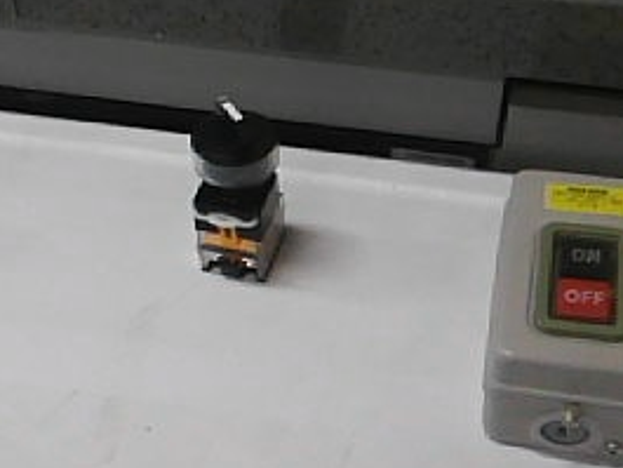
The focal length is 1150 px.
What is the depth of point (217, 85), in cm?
54.3
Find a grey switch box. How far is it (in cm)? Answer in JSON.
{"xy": [579, 332], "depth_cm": 38.8}
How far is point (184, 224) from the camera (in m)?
0.511
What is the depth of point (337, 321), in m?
0.467
